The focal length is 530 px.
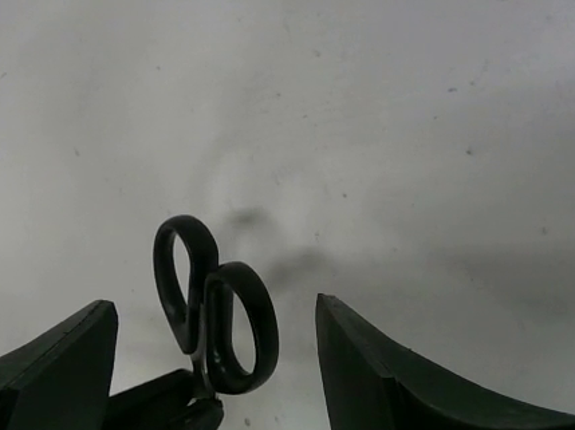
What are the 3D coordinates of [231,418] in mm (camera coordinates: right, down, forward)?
(-30, 109, 278)

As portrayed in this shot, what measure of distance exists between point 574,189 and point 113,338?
12.5 cm

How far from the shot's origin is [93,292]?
1.099 ft

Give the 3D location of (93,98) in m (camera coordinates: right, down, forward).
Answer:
(-0.097, -0.058, 0.259)

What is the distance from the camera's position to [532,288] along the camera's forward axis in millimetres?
152

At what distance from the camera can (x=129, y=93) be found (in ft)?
0.782

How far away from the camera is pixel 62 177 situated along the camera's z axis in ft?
1.011

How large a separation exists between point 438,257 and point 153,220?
0.147 m

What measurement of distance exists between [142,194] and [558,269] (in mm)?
184

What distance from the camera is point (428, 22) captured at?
14.6cm

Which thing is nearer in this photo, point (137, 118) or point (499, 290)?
point (499, 290)

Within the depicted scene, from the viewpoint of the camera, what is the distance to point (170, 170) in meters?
0.238

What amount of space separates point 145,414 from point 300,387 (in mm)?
70

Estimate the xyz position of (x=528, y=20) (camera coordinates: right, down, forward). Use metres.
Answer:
(0.056, -0.045, 0.131)

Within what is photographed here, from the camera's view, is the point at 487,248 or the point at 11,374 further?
the point at 487,248

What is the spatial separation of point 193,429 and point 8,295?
0.341m

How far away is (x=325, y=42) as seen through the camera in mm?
167

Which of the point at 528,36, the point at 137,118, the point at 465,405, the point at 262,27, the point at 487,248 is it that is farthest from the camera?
the point at 137,118

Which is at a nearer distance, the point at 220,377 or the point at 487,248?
the point at 487,248

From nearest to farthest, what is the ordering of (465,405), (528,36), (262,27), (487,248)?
(465,405) < (528,36) < (487,248) < (262,27)

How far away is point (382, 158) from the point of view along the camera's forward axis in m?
0.168

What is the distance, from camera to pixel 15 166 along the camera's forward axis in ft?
1.145

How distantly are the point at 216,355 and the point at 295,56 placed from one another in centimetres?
10.4
